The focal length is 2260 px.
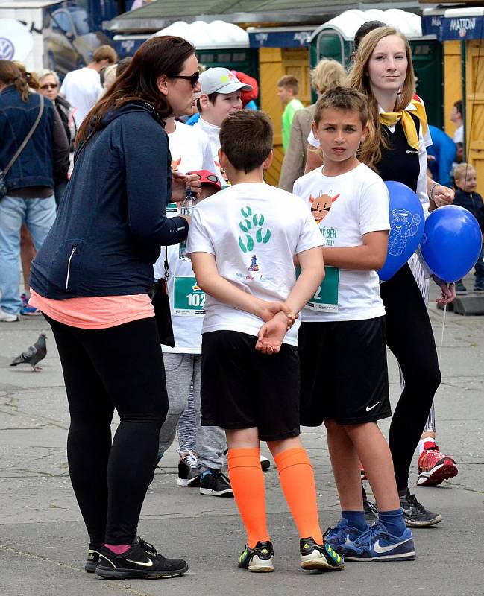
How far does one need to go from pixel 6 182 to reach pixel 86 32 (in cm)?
2530

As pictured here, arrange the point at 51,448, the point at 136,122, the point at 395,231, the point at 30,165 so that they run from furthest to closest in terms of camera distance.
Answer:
the point at 30,165 > the point at 51,448 > the point at 395,231 > the point at 136,122

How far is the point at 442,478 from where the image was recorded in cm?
1018

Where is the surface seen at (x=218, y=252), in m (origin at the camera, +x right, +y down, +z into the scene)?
(-0.08, -0.16, 7.81)

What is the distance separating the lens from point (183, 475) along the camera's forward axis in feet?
34.3

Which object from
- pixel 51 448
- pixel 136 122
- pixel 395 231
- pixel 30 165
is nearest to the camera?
pixel 136 122

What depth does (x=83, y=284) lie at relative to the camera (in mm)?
7398

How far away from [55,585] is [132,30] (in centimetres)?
2940

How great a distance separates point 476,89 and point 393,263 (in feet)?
53.3

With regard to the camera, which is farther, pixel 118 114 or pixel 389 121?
pixel 389 121

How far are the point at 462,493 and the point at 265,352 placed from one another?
8.82 feet

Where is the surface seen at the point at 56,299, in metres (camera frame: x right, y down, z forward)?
(-0.62, 0.01, 7.52)

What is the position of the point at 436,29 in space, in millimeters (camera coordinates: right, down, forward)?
(2175, -3005, 25288)

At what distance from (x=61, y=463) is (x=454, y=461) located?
1.93m

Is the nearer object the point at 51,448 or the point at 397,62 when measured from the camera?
the point at 397,62

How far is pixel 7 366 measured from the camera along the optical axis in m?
16.0

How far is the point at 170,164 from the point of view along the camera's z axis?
24.7ft

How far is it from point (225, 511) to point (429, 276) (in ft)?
4.37

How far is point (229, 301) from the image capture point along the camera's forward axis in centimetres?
766

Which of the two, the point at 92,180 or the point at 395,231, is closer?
the point at 92,180

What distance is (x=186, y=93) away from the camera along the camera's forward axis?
25.3 feet

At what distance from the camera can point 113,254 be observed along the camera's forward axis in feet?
24.4

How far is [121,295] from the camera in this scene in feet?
24.5
